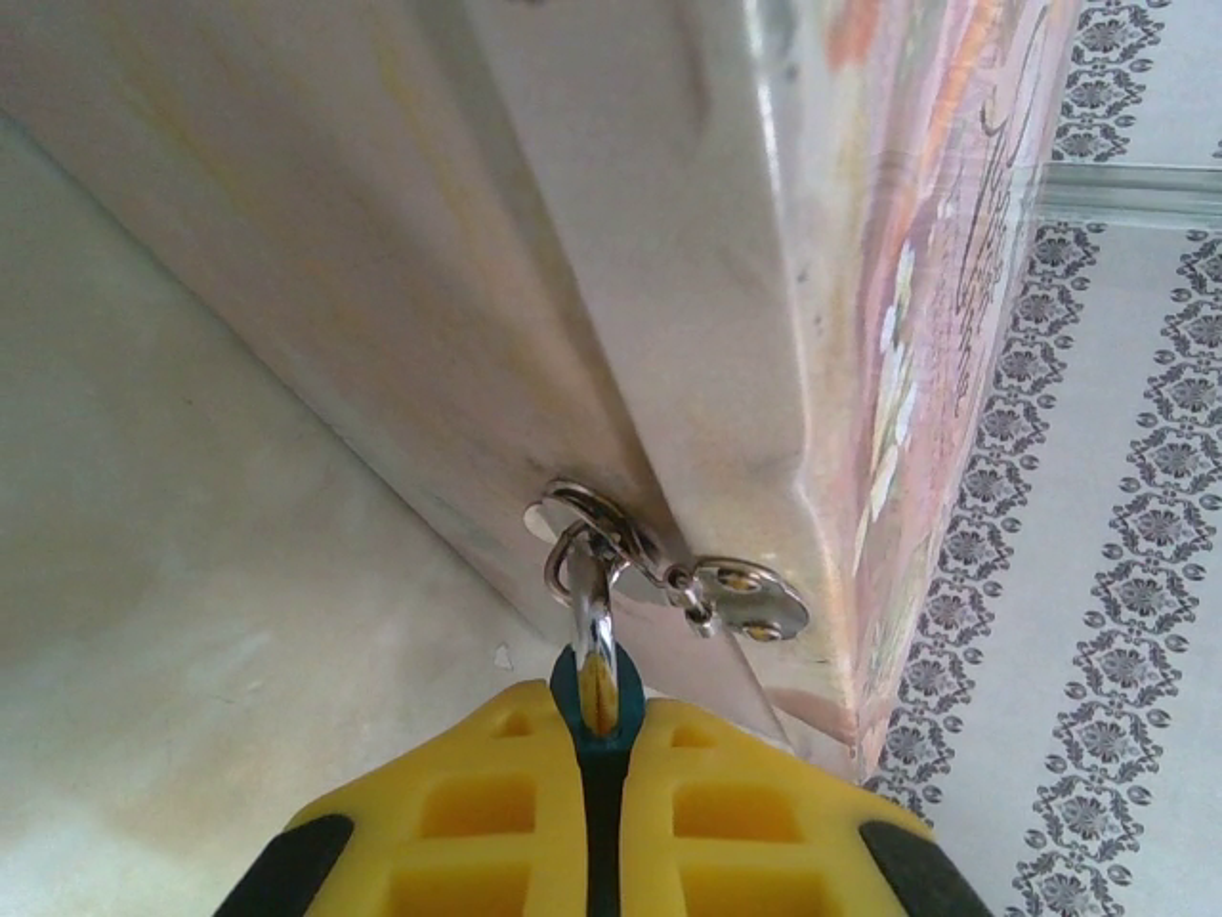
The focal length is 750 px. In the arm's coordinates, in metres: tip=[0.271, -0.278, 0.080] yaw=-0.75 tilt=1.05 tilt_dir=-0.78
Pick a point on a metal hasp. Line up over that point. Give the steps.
Metal hasp: at (745, 597)
Spot straight below the gripper: (266, 581)
Error right in the image ≈ 0.002 m
Error up in the image ≈ 0.027 m (measured in the arm's xy plane; from this camera angle, the point appears below the landing spot)
Image right, in the arm's axes = (cos(yaw), sin(yaw)) = (cos(-0.75), sin(-0.75)) = (0.732, -0.682)
Image up, in the arm's axes = (-sin(yaw), cos(yaw)) = (0.682, 0.732)
Move = error right × image right + error up × image up = 0.002 × (0.732, -0.682) + 0.027 × (0.682, 0.732) = (0.020, 0.018) m
New position = tip + move = (0.271, -0.278) + (0.020, 0.018) = (0.291, -0.260) m
Length of the move = √(0.020² + 0.018²) = 0.027 m
Lined up before the move (within 0.02 m)? 0.027 ≥ 0.02, so no
